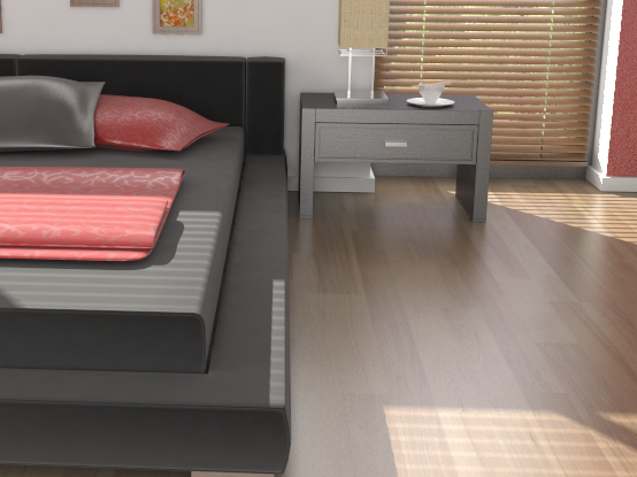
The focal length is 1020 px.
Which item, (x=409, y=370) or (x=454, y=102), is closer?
(x=409, y=370)

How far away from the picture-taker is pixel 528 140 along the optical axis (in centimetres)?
457

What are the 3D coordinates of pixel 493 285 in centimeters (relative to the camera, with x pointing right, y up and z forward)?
(53, -14, 321)

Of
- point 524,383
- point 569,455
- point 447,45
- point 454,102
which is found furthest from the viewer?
point 447,45

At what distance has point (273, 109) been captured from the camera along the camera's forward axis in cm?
402

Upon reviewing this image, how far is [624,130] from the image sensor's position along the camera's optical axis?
14.4 feet

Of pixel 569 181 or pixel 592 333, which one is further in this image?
pixel 569 181

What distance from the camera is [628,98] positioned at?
14.3 feet

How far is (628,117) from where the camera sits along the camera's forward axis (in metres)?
4.38

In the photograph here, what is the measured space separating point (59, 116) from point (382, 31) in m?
1.26

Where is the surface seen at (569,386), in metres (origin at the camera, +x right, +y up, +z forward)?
(0.59, -0.35, 2.52)

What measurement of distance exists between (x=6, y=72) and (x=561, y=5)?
2.34 m

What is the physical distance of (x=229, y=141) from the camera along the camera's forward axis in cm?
370

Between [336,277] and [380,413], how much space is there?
0.94 m

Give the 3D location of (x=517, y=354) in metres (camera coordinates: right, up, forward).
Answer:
(0.51, -0.30, 2.70)

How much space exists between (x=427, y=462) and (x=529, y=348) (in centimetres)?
71

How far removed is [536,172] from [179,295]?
2852 mm

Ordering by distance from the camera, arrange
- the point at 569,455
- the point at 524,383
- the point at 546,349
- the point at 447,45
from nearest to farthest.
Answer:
the point at 569,455, the point at 524,383, the point at 546,349, the point at 447,45

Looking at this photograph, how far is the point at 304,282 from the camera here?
318cm

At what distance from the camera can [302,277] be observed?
322cm

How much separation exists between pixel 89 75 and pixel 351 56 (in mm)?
1037

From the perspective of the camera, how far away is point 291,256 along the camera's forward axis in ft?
11.2

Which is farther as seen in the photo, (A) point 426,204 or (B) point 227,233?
(A) point 426,204
